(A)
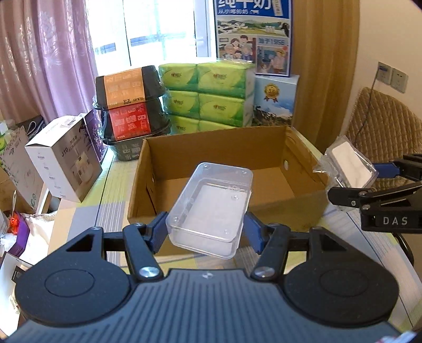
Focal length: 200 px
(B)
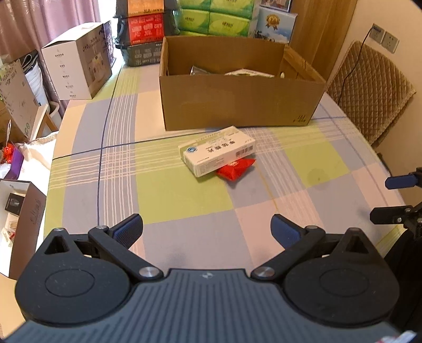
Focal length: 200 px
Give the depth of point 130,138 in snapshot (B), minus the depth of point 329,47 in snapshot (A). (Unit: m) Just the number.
-0.215
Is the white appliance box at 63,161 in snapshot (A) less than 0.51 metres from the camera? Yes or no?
Yes.
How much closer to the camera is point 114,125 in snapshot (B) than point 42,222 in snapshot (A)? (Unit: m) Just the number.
0.285
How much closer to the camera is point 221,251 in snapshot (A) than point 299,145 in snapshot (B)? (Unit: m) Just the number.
0.266
